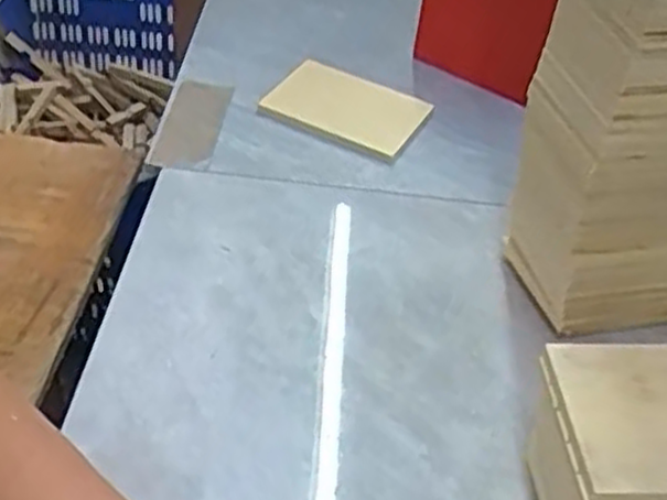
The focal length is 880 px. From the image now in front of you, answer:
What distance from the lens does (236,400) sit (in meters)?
0.438

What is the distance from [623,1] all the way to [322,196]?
0.235 m

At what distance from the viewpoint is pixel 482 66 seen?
87.0 centimetres

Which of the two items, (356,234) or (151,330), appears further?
(356,234)

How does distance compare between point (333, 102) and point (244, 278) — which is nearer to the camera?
point (244, 278)

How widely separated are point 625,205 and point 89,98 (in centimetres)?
133.5

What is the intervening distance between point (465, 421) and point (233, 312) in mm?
137

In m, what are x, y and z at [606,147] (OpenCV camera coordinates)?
(0.128, -0.048, 0.412)

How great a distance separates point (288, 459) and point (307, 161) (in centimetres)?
23.2

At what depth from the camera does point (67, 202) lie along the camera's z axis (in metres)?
0.907

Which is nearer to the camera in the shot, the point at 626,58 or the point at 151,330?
the point at 626,58

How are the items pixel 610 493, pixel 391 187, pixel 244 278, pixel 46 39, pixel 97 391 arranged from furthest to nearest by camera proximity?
pixel 46 39
pixel 391 187
pixel 244 278
pixel 97 391
pixel 610 493

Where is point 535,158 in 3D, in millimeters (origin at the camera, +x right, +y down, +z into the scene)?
(107, -49, 470)

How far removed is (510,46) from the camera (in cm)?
78.8

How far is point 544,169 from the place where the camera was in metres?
0.466

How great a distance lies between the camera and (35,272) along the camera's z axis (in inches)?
32.34

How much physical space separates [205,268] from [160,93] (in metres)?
1.195

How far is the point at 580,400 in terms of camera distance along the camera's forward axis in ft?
1.198

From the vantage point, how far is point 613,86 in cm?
39.4

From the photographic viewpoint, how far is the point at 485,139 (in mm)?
624

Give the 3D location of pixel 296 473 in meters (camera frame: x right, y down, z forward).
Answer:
(-0.018, 0.104, 0.412)

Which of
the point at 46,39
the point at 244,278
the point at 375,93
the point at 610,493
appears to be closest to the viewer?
the point at 610,493

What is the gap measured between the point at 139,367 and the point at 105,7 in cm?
130.7
